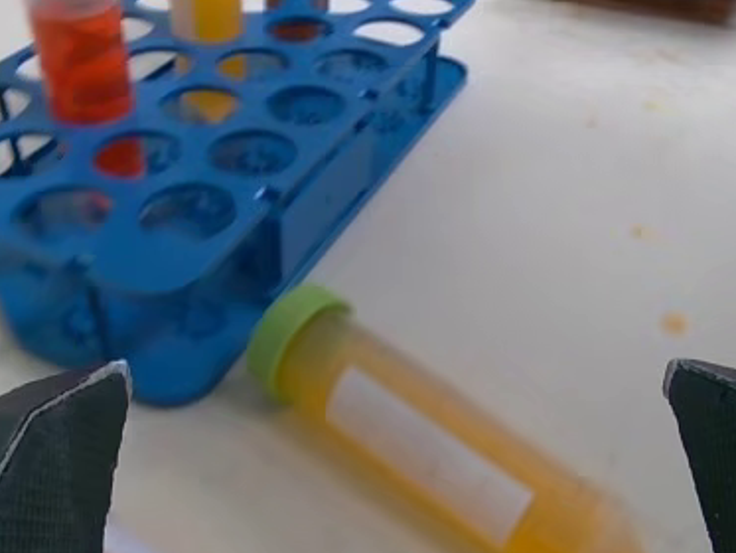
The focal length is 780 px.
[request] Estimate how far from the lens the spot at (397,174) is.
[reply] ~32.4 cm
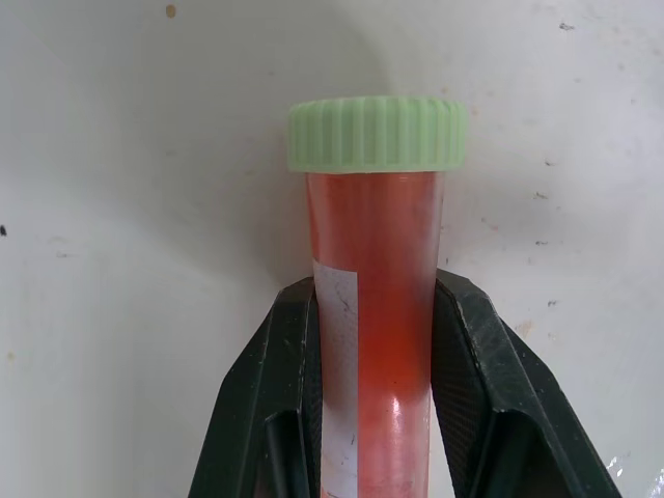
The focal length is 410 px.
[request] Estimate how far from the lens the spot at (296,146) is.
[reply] ~7.4 cm
